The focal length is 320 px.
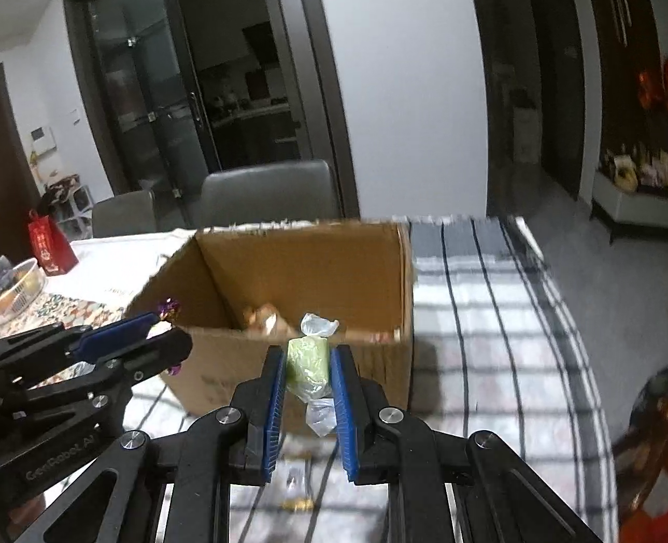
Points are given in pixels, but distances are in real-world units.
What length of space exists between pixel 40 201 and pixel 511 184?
3.766 meters

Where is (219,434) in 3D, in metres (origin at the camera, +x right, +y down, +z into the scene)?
(-0.028, 0.042, 0.070)

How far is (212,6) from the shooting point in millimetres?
2533

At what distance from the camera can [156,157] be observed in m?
1.639

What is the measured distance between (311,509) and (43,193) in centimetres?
257.0

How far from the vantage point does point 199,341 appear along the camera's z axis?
0.208 m

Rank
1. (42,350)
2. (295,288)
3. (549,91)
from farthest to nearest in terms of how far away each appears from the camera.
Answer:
(549,91) > (295,288) > (42,350)

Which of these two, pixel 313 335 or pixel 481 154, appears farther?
pixel 481 154

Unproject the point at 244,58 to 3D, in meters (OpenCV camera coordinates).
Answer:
(-0.997, -2.515, 3.047)

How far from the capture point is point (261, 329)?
341mm

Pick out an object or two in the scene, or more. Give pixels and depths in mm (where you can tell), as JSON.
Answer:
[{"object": "clear bowl", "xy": [13, 293]}, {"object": "red bag", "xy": [50, 243], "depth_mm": 653}, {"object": "green candy", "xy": [307, 365], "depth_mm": 124}, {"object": "cloth", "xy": [485, 326], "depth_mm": 361}, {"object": "small gold wrapper", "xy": [298, 502], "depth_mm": 219}, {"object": "box", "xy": [355, 274], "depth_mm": 330}]

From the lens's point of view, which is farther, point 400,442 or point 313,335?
point 313,335

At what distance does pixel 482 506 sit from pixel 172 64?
74.11 inches

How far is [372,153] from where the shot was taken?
1.299m

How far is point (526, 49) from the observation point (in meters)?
2.190

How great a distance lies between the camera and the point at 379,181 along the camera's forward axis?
53.97 inches

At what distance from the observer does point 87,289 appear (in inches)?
23.74

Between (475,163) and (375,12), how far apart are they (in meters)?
0.748
